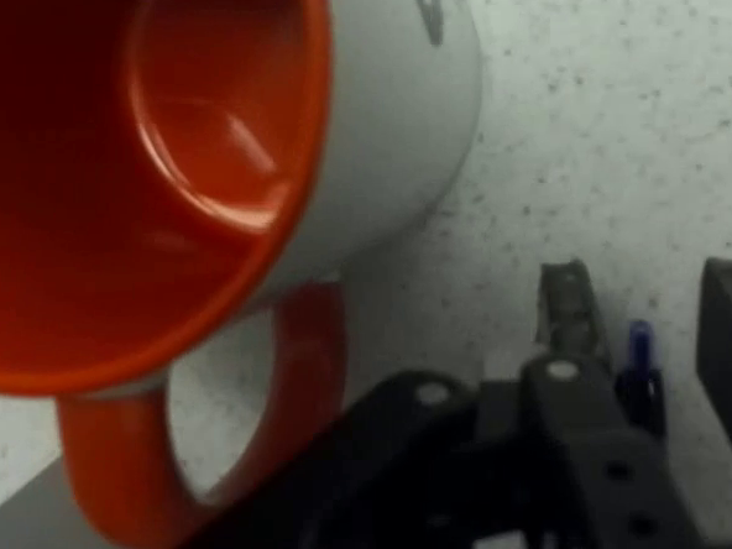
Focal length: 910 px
### distance camera the point at (388, 126)
In inches, please. Tell me briefly.
Maybe 4.9 inches.

### distance camera the point at (481, 24)
In inches, please. Tell me briefly.
Maybe 7.3 inches.

### distance camera the point at (451, 289)
In inches, please. Tell me briefly.
Maybe 7.8 inches.

### distance camera the point at (632, 51)
In inches, please. Tell me briefly.
Maybe 7.0 inches.

### distance camera the point at (336, 470)
In inches, please. Tell me briefly.
Maybe 4.2 inches.

### distance camera the point at (367, 194)
In inches, please. Tell me briefly.
Maybe 4.9 inches.

### Give me the depth of the point at (502, 412). In inches, please. Tell me briefly.
That's 5.0 inches.

### What distance is there between the point at (388, 126) and the point at (336, 470)? In inches, please. Tell me briefly.
I get 1.8 inches.

